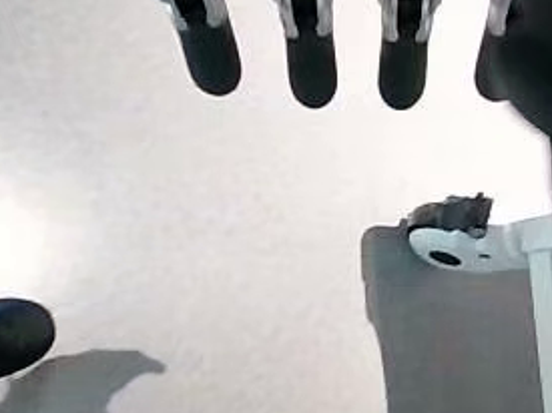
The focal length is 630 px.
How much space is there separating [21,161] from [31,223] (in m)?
0.062

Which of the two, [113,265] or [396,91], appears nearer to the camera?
[396,91]

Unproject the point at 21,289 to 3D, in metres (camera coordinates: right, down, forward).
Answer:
(-0.238, 0.082, 0.636)

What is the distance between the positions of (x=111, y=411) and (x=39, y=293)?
0.435 feet

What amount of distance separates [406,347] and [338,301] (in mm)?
98

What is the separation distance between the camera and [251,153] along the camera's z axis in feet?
2.354

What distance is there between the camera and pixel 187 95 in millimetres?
719

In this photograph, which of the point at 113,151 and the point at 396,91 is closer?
the point at 396,91

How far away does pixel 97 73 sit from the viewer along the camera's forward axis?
70.6 cm

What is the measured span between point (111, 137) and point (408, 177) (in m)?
0.329

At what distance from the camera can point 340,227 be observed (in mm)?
717

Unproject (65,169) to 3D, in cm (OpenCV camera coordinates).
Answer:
(-20.3, -3.3, 67.4)

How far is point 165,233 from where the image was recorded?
0.676m

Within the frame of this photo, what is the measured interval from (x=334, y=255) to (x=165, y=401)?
0.784 feet

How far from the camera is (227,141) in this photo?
0.715 meters

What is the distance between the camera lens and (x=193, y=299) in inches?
26.12

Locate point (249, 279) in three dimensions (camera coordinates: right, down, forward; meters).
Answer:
(-0.027, 0.079, 0.681)

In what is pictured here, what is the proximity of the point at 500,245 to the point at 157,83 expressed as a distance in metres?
0.403

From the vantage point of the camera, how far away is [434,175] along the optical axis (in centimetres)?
75.9

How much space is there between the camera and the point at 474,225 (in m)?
0.656

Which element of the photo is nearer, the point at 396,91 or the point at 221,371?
the point at 396,91
